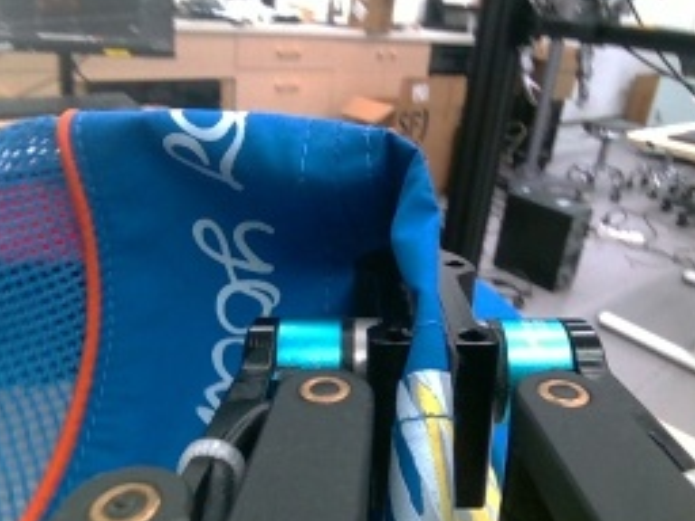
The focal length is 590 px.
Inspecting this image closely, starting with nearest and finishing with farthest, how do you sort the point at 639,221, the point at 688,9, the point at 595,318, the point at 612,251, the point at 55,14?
the point at 55,14 < the point at 595,318 < the point at 612,251 < the point at 639,221 < the point at 688,9

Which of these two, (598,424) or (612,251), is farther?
(612,251)

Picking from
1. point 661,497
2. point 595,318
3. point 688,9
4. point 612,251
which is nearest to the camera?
point 661,497

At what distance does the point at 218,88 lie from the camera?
2643mm

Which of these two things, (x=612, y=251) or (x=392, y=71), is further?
(x=392, y=71)

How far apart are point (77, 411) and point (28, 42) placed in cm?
163.7

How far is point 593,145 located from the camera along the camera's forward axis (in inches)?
167.41

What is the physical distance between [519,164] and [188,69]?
2.057 meters

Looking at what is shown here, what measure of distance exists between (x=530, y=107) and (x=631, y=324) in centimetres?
185.6

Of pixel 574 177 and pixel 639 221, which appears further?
pixel 574 177

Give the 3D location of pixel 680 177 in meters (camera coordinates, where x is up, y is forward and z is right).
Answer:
(0.553, 3.911, 2.225)

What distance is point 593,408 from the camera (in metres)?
0.070

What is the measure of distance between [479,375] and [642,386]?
6.377 ft

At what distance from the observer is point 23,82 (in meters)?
2.102

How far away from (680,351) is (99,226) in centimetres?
213.3

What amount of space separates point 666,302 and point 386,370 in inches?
101.73

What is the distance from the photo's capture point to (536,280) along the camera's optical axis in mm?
2375

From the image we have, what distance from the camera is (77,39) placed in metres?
1.554

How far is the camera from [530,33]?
1224 mm

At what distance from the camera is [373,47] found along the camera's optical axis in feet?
10.240

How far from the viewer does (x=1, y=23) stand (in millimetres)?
1441

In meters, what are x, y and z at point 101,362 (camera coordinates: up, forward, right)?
(-0.027, 0.153, -0.064)

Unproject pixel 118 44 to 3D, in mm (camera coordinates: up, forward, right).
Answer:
(588, 1618, -625)
